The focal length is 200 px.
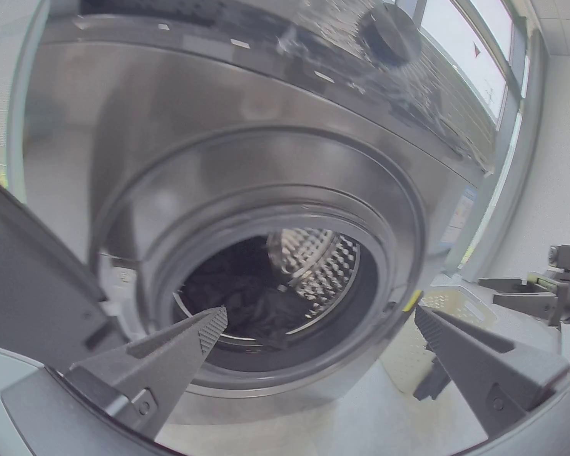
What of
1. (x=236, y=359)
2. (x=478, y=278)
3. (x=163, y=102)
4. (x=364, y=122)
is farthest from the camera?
(x=478, y=278)

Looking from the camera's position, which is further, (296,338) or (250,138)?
(296,338)

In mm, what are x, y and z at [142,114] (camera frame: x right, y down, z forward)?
(-100, -73, 110)

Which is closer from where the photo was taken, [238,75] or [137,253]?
[238,75]

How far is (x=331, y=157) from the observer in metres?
0.163

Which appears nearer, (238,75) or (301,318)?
(238,75)

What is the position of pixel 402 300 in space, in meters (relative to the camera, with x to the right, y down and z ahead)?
(0.209, 0.138, 0.319)

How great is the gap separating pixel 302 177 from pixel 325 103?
6.5 cm

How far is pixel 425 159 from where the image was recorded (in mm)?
180

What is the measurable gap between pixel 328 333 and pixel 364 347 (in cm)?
9.1

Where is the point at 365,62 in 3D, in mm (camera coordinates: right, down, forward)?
(58, -128, 114)

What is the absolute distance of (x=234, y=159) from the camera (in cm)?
14.6

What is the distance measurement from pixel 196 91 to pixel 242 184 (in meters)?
0.077

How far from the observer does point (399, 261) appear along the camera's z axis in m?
0.265

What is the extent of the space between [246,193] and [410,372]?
784 millimetres

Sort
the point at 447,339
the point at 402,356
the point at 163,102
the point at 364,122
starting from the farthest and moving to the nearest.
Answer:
the point at 402,356
the point at 364,122
the point at 163,102
the point at 447,339

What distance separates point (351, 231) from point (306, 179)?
7.6 centimetres

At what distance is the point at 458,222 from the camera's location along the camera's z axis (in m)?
0.262

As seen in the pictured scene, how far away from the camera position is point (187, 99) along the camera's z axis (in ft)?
0.369

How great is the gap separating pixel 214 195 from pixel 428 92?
223mm

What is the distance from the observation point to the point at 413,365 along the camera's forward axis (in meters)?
0.519

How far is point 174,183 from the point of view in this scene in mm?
143

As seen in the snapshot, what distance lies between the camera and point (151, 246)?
0.541 feet
